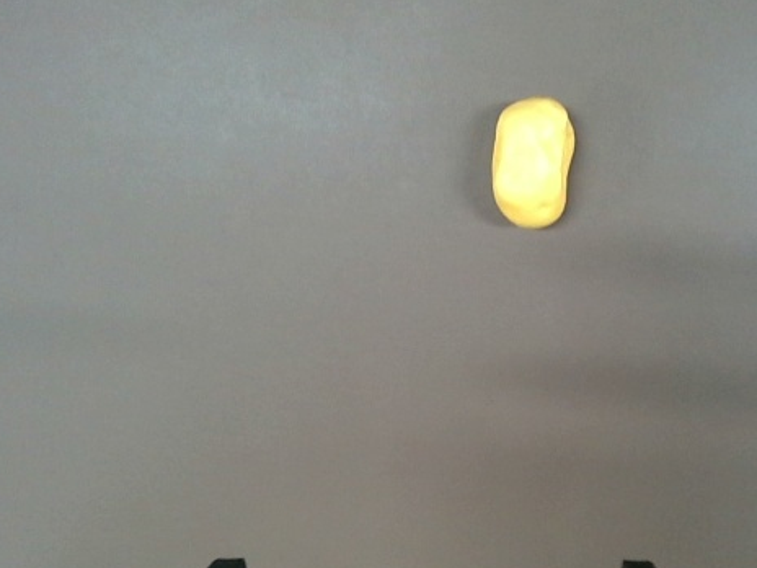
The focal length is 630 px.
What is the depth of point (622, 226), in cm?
50.6
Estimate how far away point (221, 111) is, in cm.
48.9
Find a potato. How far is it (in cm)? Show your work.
Pixel: (531, 162)
Edges: (526, 228), (538, 96)
Size in the image = √((538 − 526)² + (228 − 96)²) = 133 px
True size ≈ 9.2 cm
Depth = focal length × true size / size in the image = 630 × 9.2 / 133 = 43.6 cm
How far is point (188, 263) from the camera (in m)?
0.525
